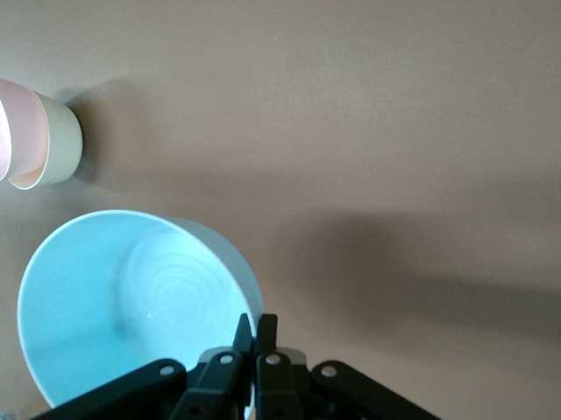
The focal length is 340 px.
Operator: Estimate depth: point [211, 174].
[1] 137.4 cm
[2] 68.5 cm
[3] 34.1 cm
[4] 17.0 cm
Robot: 3
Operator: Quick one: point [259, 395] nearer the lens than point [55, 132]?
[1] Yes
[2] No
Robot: 1
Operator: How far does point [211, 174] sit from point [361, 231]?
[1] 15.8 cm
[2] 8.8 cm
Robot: 1
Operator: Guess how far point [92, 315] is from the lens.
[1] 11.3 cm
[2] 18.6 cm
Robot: 2
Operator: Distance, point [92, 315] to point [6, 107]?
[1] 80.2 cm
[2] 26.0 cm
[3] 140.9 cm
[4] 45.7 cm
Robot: 2
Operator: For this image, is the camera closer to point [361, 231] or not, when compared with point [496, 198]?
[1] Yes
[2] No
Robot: 2
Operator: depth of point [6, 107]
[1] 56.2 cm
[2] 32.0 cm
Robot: 2
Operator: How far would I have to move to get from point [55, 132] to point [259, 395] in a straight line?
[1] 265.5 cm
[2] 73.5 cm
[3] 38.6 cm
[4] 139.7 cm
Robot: 3
